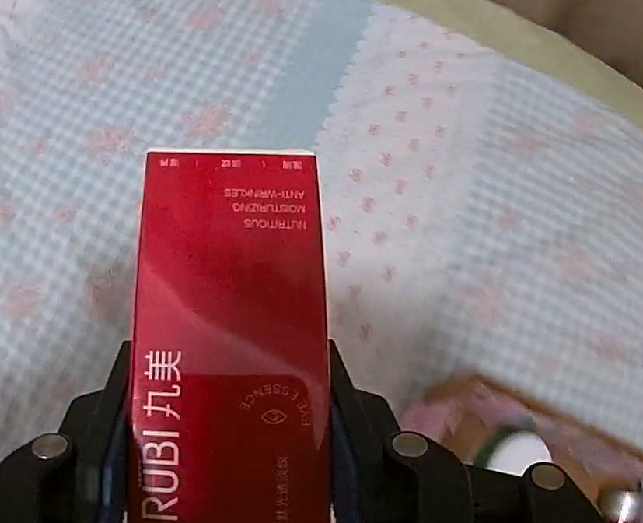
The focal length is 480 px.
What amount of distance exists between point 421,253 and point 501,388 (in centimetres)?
16.1

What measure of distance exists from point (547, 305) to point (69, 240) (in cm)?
47.0

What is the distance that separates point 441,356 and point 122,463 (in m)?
0.38

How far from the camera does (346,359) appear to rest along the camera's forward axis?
1.331 ft

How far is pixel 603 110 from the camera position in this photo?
1.719 ft

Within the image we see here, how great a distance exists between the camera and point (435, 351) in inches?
16.38

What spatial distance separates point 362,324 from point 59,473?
36.4 centimetres

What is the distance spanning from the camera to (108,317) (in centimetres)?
39.2

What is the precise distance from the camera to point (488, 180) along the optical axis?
18.76 inches

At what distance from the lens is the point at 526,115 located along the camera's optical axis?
508 millimetres

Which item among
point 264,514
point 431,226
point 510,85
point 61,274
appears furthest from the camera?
point 510,85

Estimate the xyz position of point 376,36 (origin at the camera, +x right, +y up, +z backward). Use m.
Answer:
(0.075, 0.262, -0.523)

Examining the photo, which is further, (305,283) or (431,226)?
(431,226)

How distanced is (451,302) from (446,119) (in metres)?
0.20

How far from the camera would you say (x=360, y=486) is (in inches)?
2.76

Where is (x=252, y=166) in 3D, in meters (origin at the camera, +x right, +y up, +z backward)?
(-0.014, 0.019, -0.096)

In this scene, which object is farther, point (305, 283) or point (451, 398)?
point (451, 398)

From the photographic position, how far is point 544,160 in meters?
0.49

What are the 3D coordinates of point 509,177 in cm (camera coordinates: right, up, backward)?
(20.4, 8.5, -48.0)

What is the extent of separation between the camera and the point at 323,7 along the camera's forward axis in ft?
1.75

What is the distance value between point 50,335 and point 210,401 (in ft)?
1.23

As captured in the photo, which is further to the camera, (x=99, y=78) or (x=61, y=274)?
(x=99, y=78)

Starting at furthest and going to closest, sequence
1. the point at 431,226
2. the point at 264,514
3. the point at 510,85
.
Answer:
the point at 510,85, the point at 431,226, the point at 264,514
